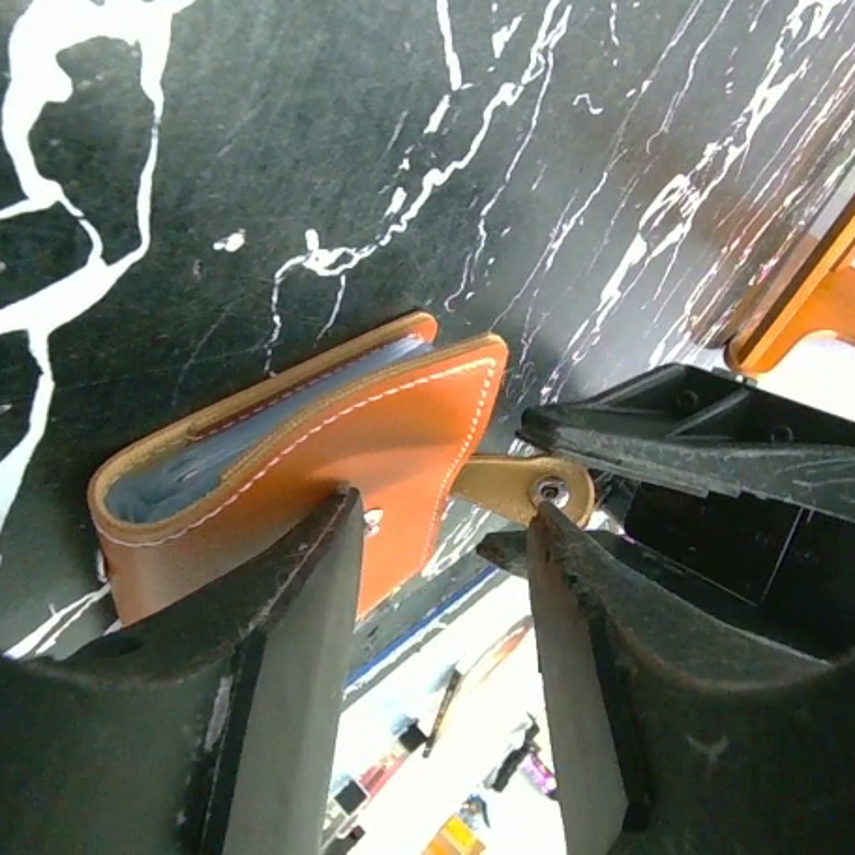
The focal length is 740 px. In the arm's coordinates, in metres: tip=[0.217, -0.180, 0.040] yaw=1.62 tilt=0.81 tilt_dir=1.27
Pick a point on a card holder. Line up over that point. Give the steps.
Card holder: at (383, 415)
Spot straight below the gripper: (404, 470)
Gap right in the image ~ -0.001 m
Gap up in the image ~ 0.024 m
Image right, in the arm's axes = (cos(yaw), sin(yaw)) = (cos(1.62), sin(1.62)) = (-0.049, 0.999)
Image up, in the arm's axes = (-sin(yaw), cos(yaw)) = (-0.999, -0.049)
Move = gap right * image right + gap up * image up = -0.001 * (-0.049, 0.999) + 0.024 * (-0.999, -0.049) = (-0.024, -0.002) m
Goal = tip + move = (0.217, -0.180) + (-0.024, -0.002) = (0.193, -0.182) m
Length of the move = sqrt((-0.024)**2 + (-0.002)**2) = 0.024 m
Lined up to begin with (within 0.02 m)? 0.024 >= 0.02, so no
